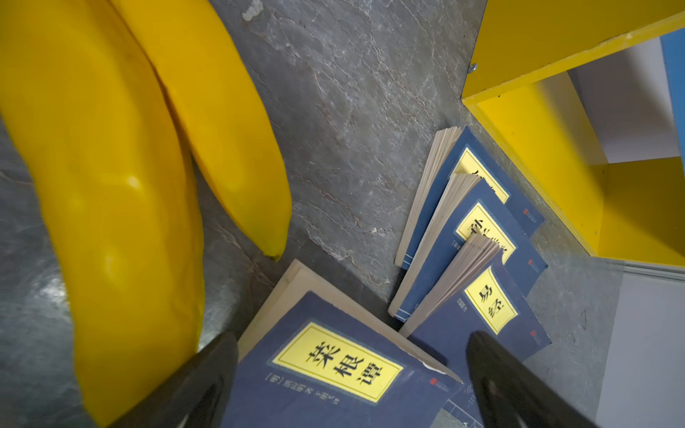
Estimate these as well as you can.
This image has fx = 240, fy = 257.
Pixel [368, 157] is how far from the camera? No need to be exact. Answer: Around 195 millimetres.
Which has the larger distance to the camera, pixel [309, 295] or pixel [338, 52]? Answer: Pixel [338, 52], it's more distant.
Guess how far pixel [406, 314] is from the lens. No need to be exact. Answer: 203 millimetres from the camera.
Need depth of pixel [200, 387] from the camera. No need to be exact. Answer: Around 74 millimetres.
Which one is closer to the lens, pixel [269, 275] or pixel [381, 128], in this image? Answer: Pixel [269, 275], I think.
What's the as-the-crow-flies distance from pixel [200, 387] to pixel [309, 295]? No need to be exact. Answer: About 56 millimetres, straight-line.
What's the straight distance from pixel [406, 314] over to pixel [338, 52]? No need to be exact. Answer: It's about 201 millimetres.
